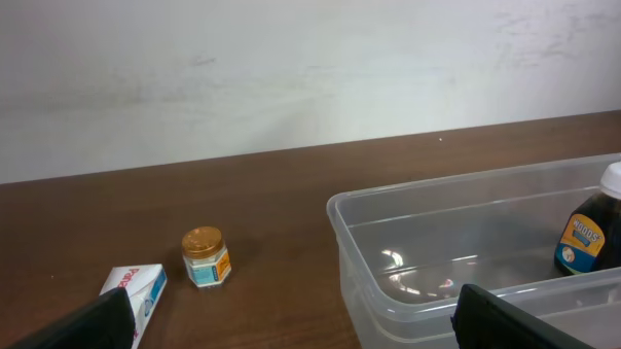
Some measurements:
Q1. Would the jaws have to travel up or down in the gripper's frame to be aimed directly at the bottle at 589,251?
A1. Down

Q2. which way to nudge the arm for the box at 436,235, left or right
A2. Right

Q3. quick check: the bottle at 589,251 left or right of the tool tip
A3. Right

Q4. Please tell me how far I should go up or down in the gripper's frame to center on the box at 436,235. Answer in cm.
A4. Down by 11.2 cm

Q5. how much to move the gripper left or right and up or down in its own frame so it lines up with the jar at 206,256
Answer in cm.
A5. Left by 8.7 cm and down by 12.8 cm

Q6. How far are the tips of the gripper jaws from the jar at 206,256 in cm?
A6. 24.1 cm

